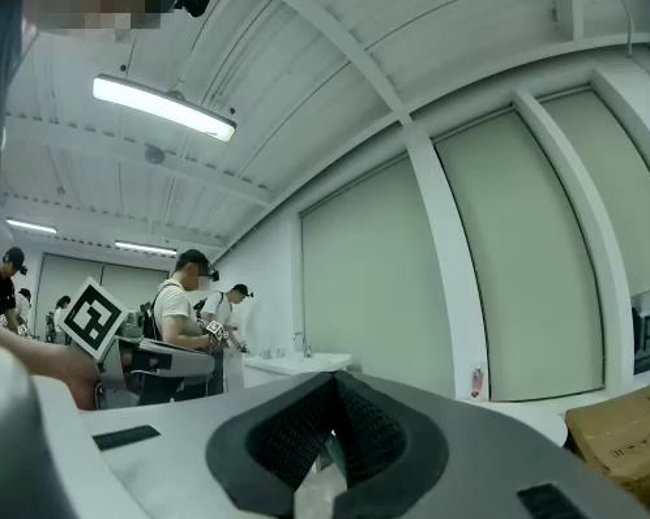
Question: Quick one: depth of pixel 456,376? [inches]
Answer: 37.8 inches

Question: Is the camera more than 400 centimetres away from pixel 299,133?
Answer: no

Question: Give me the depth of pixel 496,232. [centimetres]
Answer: 109.0 centimetres

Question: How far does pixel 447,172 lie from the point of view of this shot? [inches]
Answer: 55.1 inches

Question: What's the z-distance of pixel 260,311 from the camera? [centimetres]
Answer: 263.4 centimetres

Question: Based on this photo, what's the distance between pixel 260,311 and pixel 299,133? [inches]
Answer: 87.7 inches

